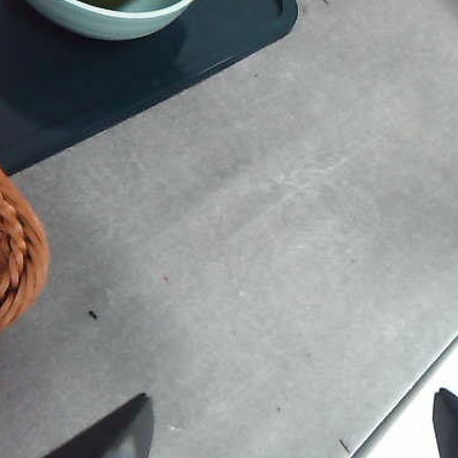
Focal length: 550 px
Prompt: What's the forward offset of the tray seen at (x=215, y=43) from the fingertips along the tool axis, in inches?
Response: approximately 11.4 in

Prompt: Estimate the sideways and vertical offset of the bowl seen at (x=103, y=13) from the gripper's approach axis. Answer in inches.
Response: left 3.8 in, up 3.8 in

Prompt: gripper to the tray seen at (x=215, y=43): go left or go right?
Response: left

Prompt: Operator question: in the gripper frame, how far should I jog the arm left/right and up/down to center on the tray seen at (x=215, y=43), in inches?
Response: left 2.1 in, up 3.4 in

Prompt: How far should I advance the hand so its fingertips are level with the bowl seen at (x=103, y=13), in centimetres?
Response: approximately 19.7 cm

